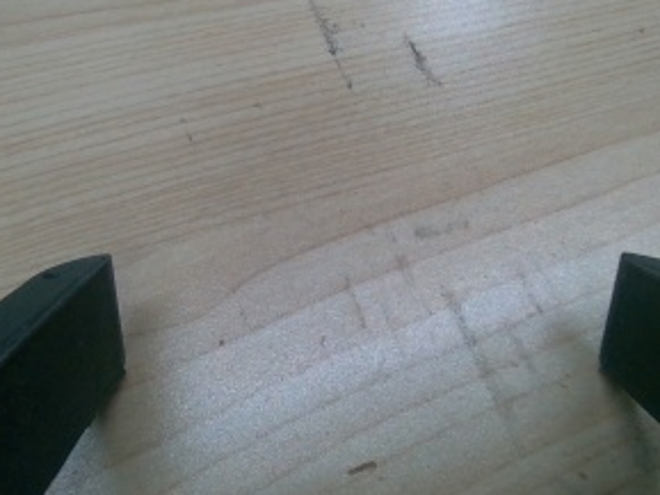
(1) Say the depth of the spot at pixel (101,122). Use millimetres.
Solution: 121 mm
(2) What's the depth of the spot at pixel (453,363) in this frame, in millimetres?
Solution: 98 mm
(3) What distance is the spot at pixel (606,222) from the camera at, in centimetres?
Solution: 11.3 cm
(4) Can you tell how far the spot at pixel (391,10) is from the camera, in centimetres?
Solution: 14.0 cm
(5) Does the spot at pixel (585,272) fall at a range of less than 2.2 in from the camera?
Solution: no
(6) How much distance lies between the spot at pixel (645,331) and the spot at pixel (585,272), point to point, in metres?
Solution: 0.030 m
